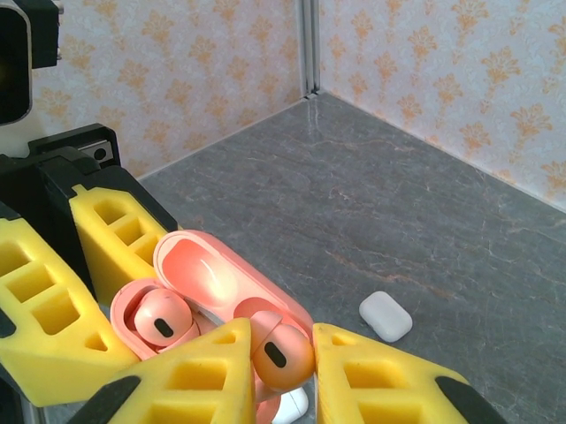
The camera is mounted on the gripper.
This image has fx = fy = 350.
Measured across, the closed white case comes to 6 cm.
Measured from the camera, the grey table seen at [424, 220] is 53 cm away.
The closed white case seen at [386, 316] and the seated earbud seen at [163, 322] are 36 cm apart.
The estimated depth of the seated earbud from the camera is 10 cm.
